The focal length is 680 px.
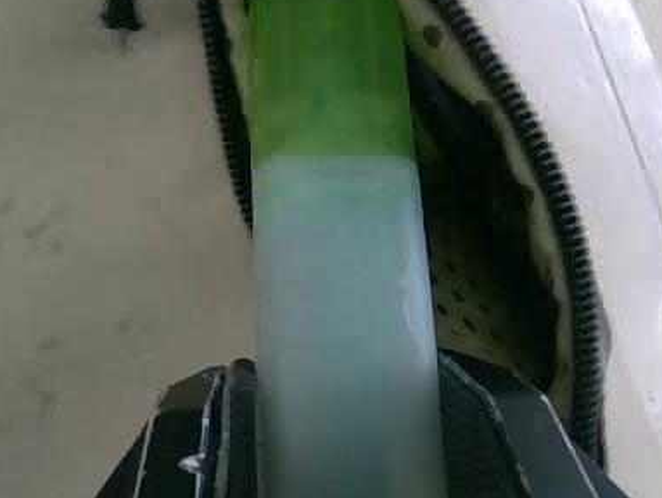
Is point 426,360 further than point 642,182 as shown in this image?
No

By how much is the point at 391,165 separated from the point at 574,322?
35 mm

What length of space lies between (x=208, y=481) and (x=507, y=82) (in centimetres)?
7.1

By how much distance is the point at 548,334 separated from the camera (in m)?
0.103

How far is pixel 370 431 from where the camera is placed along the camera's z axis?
0.273 ft

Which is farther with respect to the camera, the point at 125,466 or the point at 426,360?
the point at 426,360

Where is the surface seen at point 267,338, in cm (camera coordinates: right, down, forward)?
(-0.8, 1.2, 8.9)

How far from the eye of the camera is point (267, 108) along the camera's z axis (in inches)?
3.89

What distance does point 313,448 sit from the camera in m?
0.082

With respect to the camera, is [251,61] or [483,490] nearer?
[483,490]

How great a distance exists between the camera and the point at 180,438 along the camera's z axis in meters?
0.070

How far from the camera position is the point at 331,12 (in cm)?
10.2

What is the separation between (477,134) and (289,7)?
1.33 inches

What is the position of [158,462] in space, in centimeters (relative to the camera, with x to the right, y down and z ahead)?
(-1.8, 2.2, 6.6)

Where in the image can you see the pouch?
(496, 220)

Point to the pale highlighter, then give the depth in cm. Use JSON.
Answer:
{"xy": [337, 324], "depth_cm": 8.8}

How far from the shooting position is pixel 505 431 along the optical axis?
2.80 inches

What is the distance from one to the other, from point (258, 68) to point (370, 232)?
0.099ft

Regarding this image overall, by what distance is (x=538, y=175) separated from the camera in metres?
0.103
